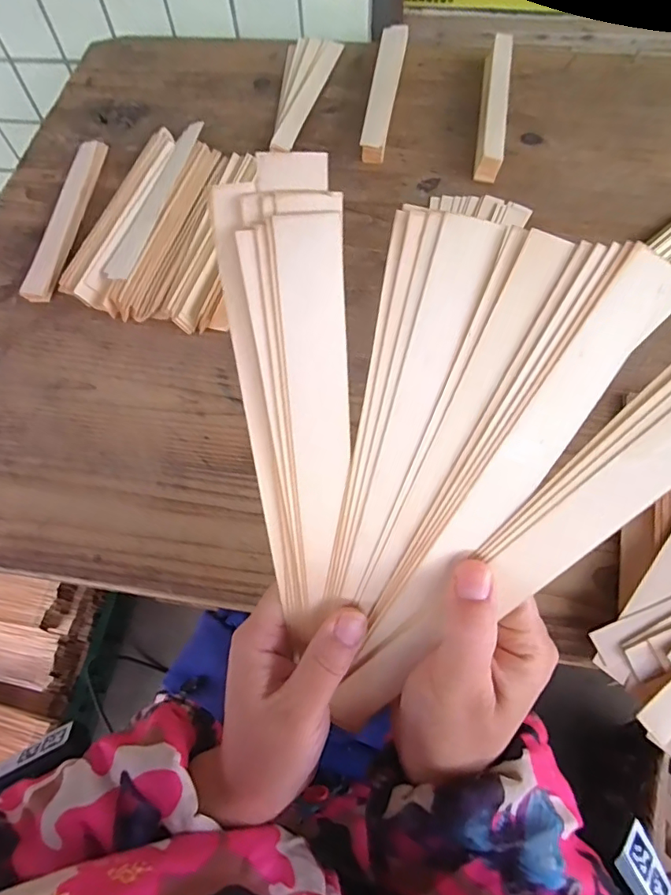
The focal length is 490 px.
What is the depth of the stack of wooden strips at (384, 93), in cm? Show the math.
Edge pixels: (397, 24), (369, 164)
Real size ≈ 18.2 cm
Size in the image = sqrt((397 - 369)^2 + (164 - 24)^2) = 143 px
Distance = focal length * real size / size in the image = 490 * 18.2 / 143 = 62.4 cm
